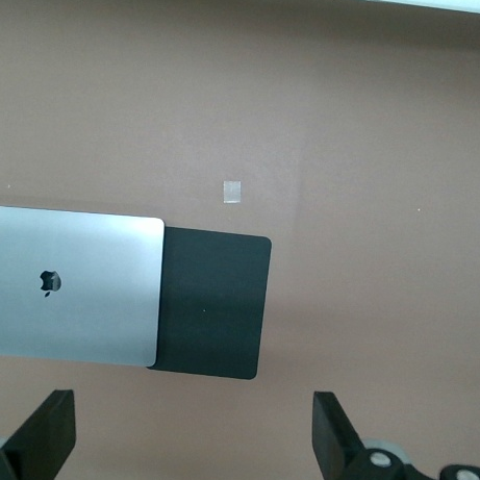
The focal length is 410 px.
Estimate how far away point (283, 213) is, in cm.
56.7
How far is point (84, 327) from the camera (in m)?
0.564
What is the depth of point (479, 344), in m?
0.578
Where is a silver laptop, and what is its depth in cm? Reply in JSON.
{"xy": [46, 284], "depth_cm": 56.0}
